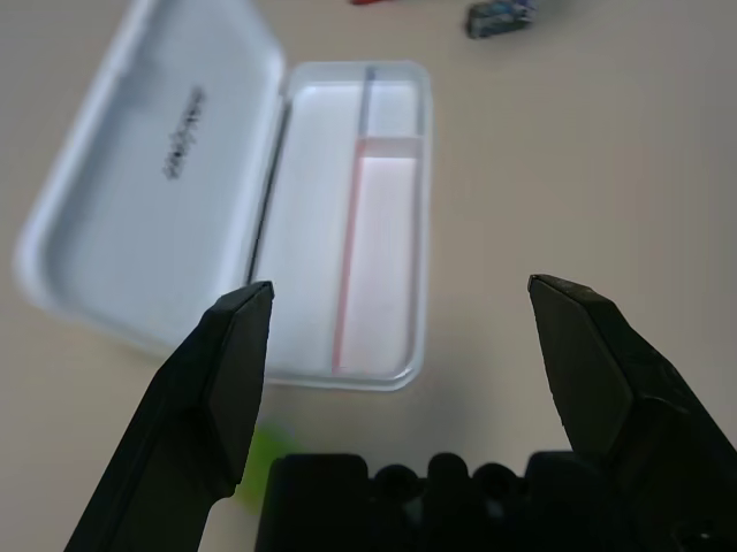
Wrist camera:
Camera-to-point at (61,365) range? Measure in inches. Around 8.5 in
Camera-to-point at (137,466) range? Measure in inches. Around 2.6 in
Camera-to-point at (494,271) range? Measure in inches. Around 9.1 in
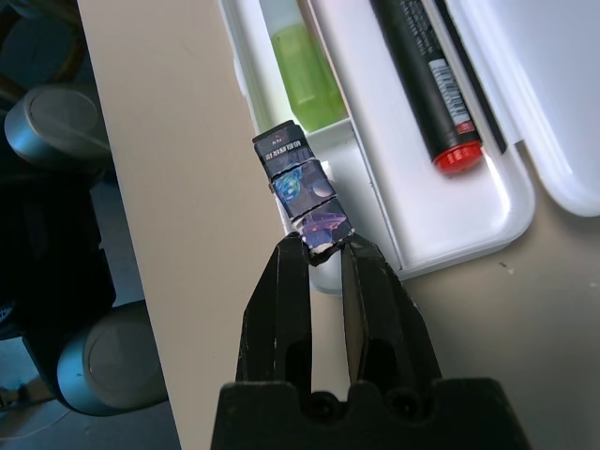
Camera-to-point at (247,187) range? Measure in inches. Around 6.9 in
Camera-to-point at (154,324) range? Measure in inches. Around 7.0 in
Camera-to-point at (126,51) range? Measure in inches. Around 8.2 in
